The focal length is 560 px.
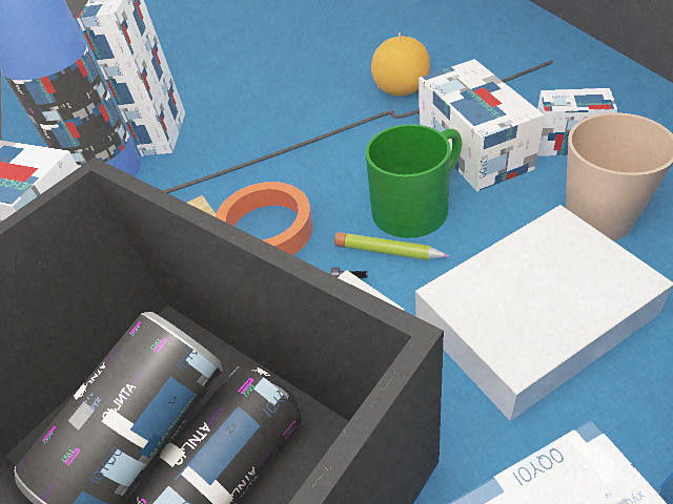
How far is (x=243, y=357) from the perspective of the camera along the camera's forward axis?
490 mm

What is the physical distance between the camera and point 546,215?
0.507m

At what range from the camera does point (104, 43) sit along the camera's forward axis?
1.988 feet

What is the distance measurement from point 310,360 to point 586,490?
0.237 metres

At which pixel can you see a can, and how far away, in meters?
[120,418], 0.329 meters

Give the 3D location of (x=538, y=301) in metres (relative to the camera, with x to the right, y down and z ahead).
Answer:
(0.160, 0.039, 0.446)

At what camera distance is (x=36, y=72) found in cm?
55.8

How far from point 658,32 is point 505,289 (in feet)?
1.467

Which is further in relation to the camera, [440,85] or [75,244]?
[440,85]

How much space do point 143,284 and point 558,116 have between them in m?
0.446

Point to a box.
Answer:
(482, 122)

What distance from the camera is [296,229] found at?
0.559 meters

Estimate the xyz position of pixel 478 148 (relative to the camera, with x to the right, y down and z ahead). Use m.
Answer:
(0.142, -0.103, 0.561)

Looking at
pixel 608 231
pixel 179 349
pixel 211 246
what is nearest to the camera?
pixel 179 349

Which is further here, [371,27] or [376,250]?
[371,27]

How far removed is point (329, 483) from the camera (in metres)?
0.243

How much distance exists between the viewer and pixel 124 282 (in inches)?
19.16

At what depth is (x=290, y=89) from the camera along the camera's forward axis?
0.783 metres

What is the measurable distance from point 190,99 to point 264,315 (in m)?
0.502
